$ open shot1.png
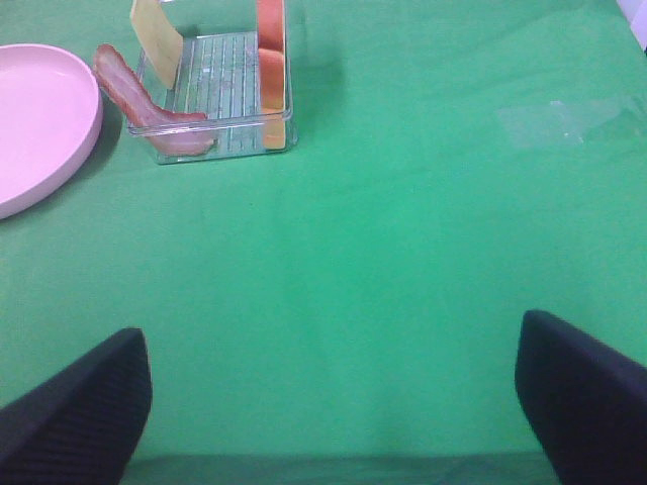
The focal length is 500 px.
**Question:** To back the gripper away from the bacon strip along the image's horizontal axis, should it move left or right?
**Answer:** right

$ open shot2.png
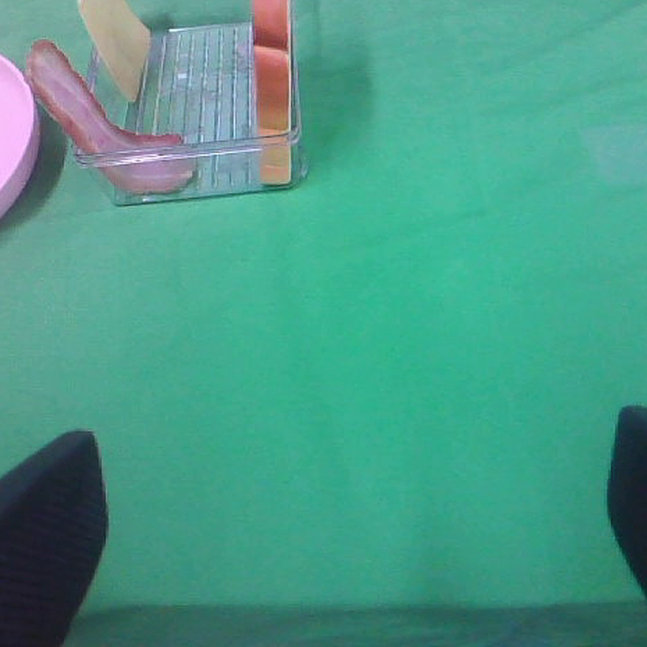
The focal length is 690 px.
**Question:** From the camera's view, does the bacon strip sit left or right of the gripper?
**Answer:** left

